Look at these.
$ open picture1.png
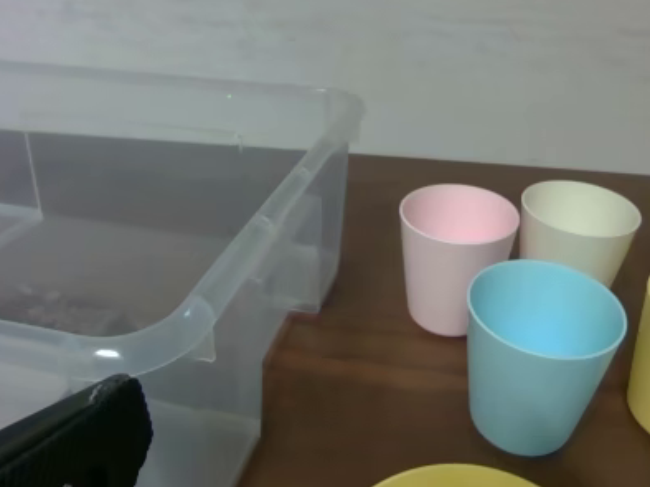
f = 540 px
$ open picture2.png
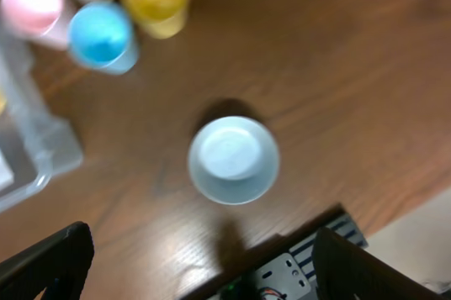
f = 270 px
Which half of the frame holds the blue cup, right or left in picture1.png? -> Right
